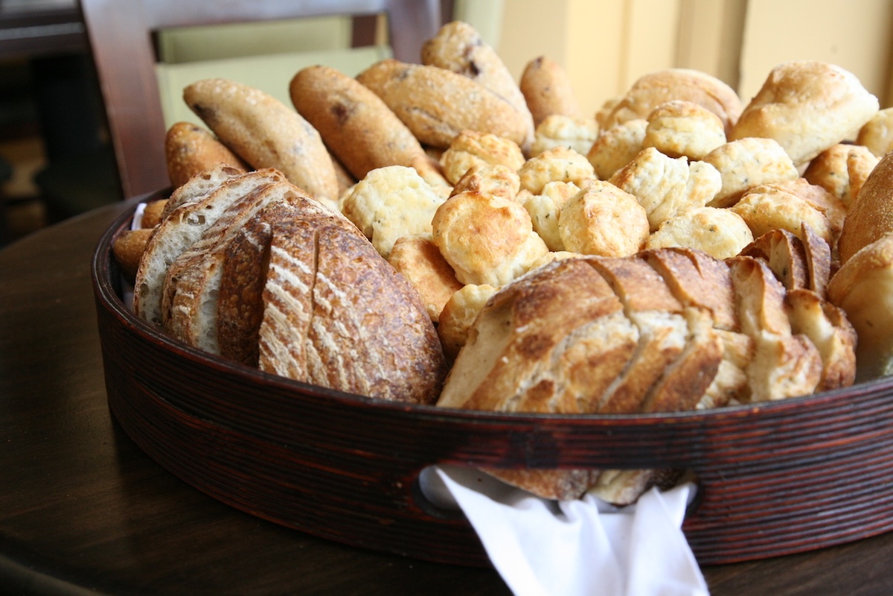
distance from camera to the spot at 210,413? 23.1 in or so.
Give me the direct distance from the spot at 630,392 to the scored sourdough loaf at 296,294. ~6.5 in
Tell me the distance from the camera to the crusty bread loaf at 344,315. About 23.8 in from the camera.
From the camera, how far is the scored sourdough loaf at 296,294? It's about 23.8 in away.
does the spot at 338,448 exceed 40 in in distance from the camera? no
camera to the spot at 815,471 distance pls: That's 21.9 in.
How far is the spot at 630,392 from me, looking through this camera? Looks like 21.9 in.
